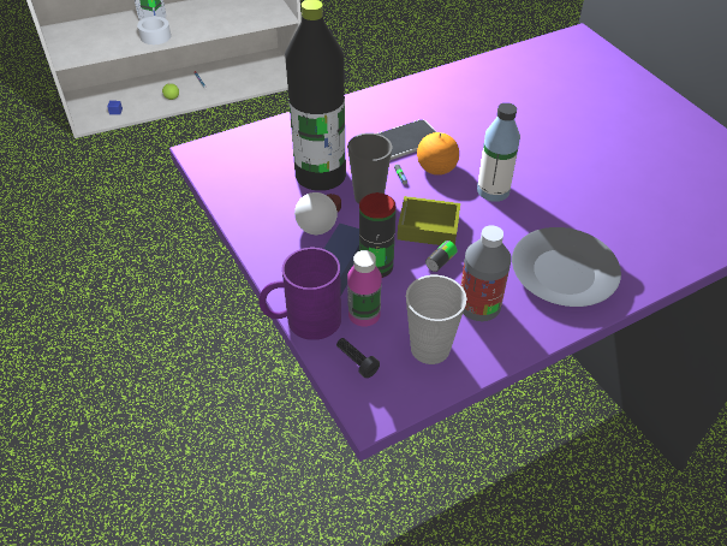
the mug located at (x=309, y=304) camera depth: 40.8 inches
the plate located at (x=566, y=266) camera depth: 46.8 inches
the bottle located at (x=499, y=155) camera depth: 48.2 inches
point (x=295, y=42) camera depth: 44.9 inches
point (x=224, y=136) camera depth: 55.5 inches
